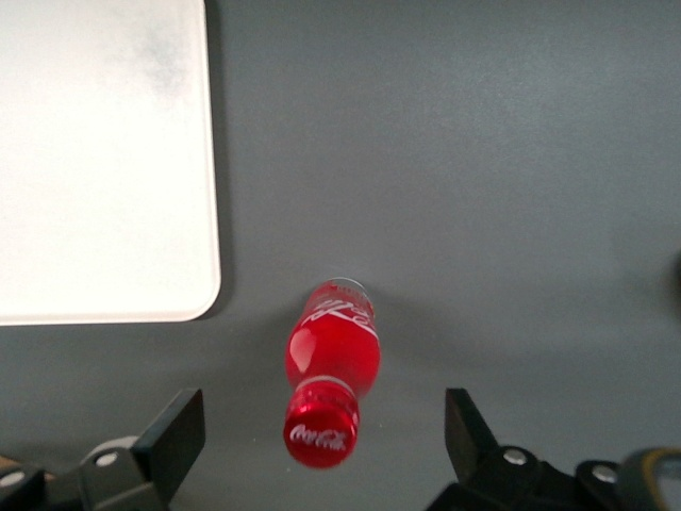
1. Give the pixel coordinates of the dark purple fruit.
I can't tell, because I don't see any dark purple fruit.
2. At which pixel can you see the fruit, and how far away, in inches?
I'd need a view that shows the fruit, and this one doesn't.
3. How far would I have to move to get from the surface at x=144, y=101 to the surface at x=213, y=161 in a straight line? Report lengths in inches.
Around 2.7 inches.
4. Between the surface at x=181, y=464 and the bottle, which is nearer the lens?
Pretty sure it's the surface at x=181, y=464.
